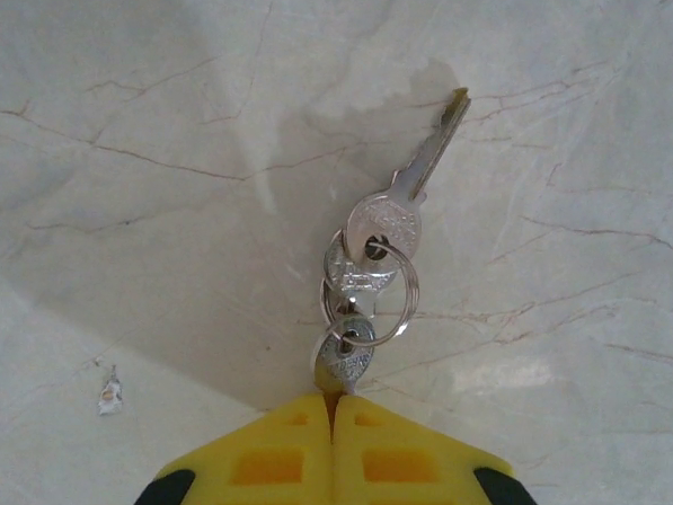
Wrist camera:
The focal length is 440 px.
line length the key @ (342, 359) to the point at (393, 300) = 0.6 inches
line length the bench @ (145, 209) to the point at (185, 276) = 0.6 inches
line length the point at (118, 50) to the point at (434, 36) = 2.4 inches
line length the point at (432, 87) to the point at (9, 397) = 4.3 inches
lens-to-point at (399, 83) distance = 3.4 inches
the key @ (342, 359) depth (from camera) = 3.6 inches
the bench @ (145, 209) depth = 3.5 inches
